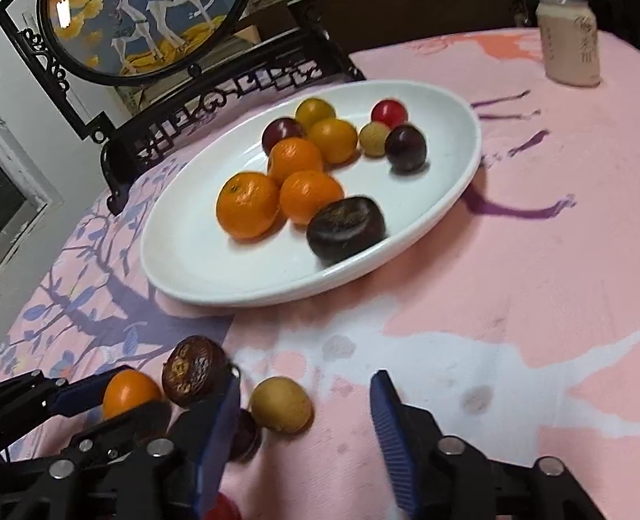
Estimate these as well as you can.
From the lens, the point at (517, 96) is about 0.26 meters away.
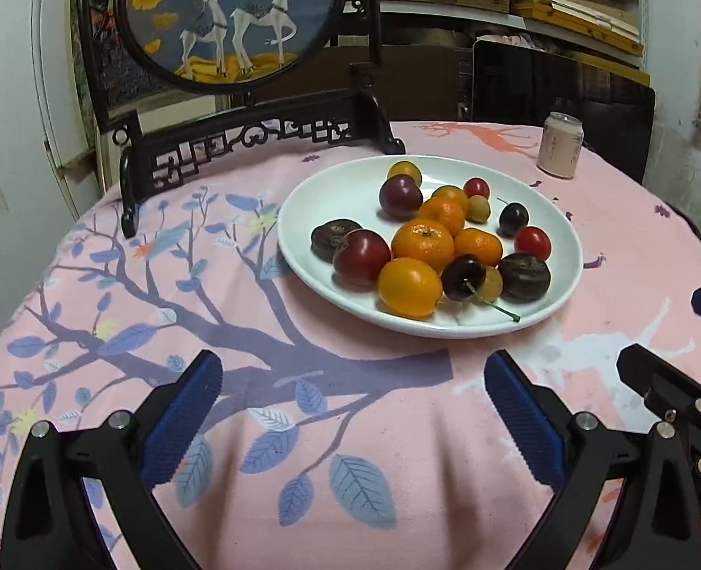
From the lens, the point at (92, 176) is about 1.04 meters away.
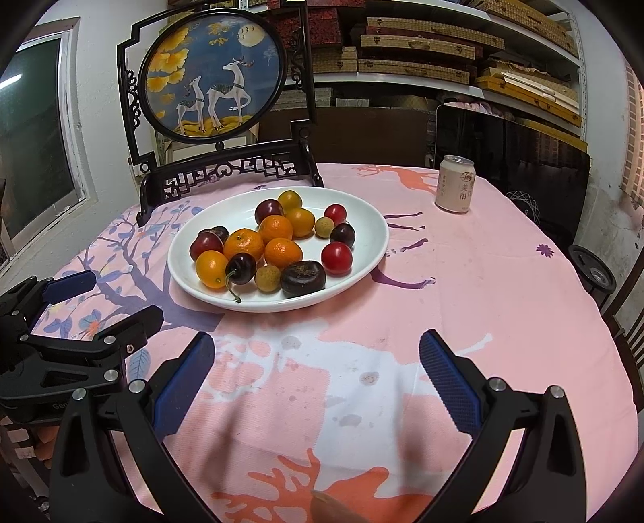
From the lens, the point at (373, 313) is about 0.21 meters away.
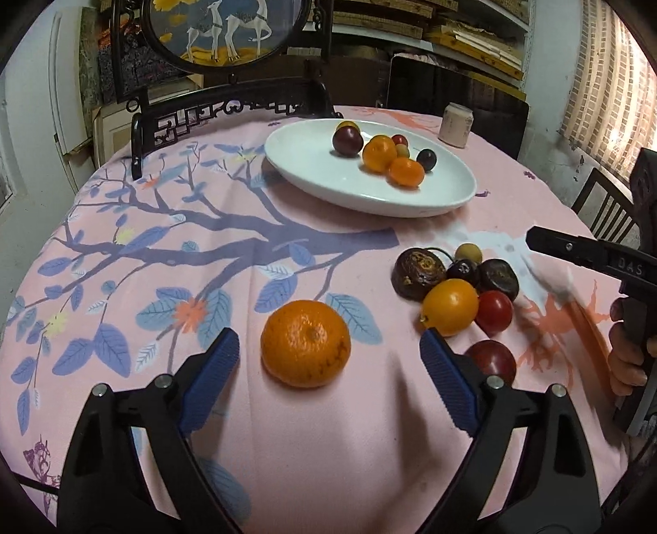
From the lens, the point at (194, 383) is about 0.07 meters away.
